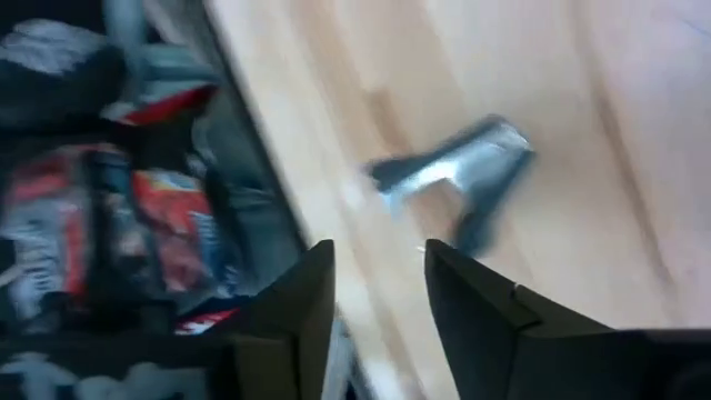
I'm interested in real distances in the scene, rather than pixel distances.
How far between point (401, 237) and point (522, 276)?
59 millimetres

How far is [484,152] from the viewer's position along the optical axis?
0.122 meters

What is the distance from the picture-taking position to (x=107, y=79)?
0.594 m

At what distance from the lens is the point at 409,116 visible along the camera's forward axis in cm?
14.9

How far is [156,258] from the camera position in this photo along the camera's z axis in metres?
0.599

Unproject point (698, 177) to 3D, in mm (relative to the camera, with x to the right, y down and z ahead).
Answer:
(87, -5, 91)

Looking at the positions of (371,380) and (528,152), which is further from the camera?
(371,380)

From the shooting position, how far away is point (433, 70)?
5.27 inches

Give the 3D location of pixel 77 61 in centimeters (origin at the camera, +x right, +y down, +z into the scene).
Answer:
(-43.4, -21.4, 55.9)

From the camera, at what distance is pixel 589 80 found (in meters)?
0.100

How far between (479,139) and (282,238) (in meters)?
0.522

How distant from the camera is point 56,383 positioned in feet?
0.111

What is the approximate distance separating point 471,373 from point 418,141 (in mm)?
95

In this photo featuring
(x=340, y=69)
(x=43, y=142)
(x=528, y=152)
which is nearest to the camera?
(x=528, y=152)

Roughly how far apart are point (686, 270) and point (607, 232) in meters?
0.020

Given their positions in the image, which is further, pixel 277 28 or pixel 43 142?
pixel 43 142

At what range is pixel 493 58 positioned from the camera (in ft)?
0.384

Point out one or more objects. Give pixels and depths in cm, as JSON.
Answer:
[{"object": "small silvery staple remover", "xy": [456, 177], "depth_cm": 13.0}]
